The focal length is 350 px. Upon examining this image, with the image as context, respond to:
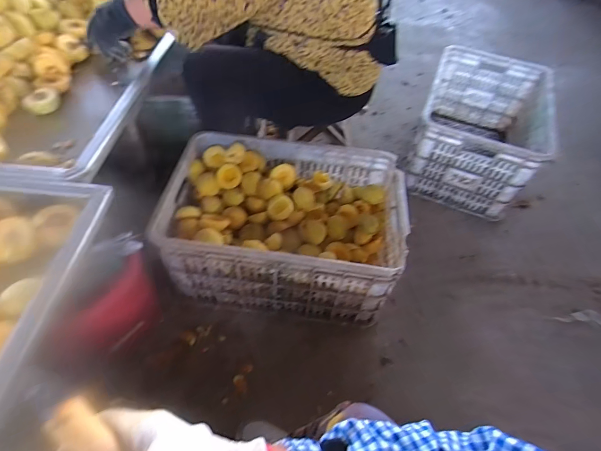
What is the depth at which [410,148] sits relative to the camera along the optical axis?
1114 millimetres

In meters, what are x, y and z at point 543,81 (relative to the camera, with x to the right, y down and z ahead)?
(0.797, -0.473, 1.138)

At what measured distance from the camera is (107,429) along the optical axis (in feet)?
0.830

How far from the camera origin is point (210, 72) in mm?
916

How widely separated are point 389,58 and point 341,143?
427mm

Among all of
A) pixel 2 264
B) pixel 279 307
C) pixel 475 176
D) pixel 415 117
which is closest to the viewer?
pixel 2 264

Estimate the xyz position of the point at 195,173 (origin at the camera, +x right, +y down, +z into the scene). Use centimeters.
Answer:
(-25.8, -12.8, 85.2)

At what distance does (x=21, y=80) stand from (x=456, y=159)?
109.2cm

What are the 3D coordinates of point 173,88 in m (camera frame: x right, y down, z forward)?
(-0.316, -0.341, 0.864)

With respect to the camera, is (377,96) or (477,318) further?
(377,96)

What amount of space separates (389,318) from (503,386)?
1.081 feet

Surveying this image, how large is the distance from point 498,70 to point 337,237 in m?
0.875

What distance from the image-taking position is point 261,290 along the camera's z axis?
2.710 feet

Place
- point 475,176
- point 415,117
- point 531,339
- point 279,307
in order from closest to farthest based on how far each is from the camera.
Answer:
point 279,307
point 531,339
point 475,176
point 415,117

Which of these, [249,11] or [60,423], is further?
[249,11]

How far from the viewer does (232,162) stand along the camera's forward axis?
0.842 metres

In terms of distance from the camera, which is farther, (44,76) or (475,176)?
(475,176)

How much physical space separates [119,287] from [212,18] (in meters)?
0.556

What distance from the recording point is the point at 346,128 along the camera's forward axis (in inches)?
56.48

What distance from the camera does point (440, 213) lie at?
125.0 centimetres

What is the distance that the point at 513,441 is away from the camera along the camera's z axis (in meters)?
0.268

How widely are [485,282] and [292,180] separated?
2.094ft

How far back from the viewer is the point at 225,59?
89.6 centimetres
